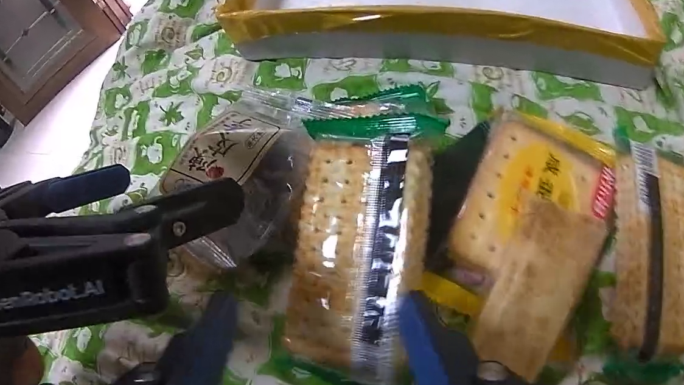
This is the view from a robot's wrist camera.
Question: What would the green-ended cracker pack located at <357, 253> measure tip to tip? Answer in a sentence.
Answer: Physically, the green-ended cracker pack located at <357, 253> is about 9.2 cm in length.

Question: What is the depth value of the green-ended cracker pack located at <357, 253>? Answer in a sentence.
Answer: The range from the camera to the green-ended cracker pack located at <357, 253> is 13.4 cm.

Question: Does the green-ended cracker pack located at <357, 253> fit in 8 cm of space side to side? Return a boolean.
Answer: true

